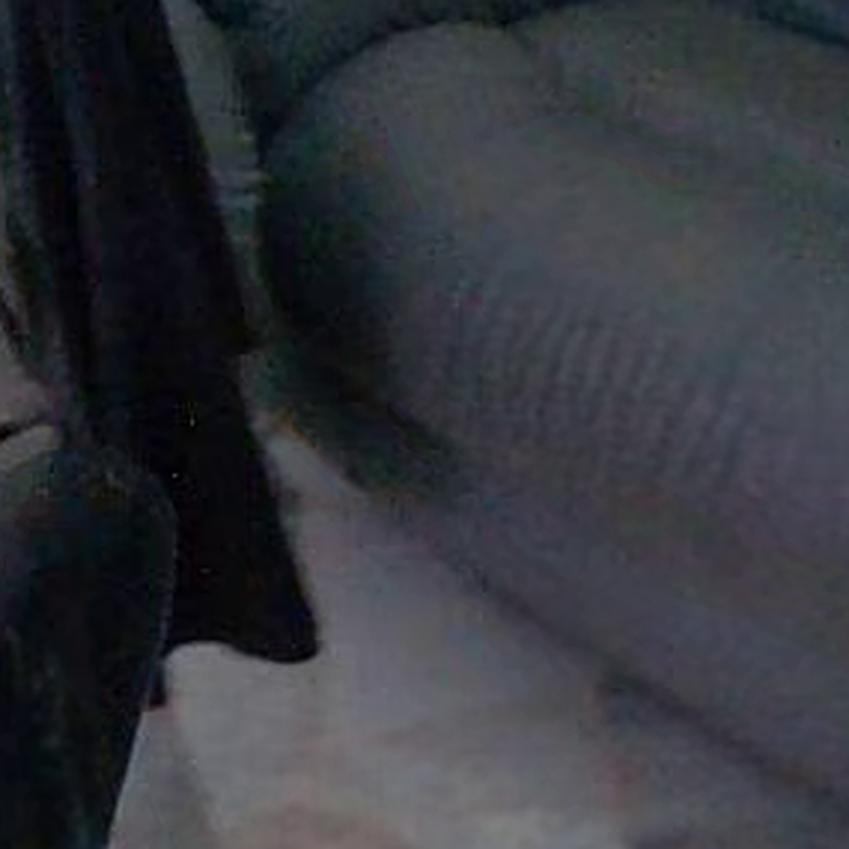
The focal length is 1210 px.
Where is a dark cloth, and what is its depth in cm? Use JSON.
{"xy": [120, 254], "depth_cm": 55.1}
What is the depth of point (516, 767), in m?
0.868
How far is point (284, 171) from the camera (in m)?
0.779
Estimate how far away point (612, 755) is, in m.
0.875
